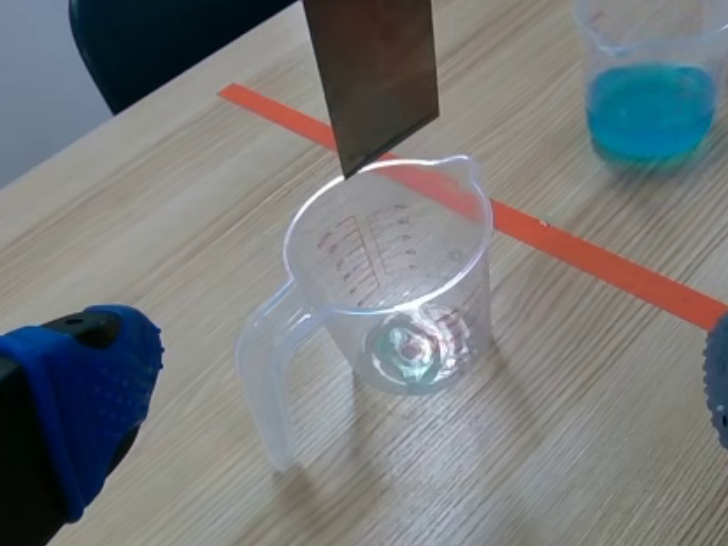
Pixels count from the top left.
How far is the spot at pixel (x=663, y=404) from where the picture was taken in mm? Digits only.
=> 313
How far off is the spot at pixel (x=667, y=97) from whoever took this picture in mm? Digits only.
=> 388
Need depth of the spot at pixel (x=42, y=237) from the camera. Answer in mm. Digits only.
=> 513
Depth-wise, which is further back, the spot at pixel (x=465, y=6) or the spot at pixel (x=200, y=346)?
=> spot at pixel (x=465, y=6)
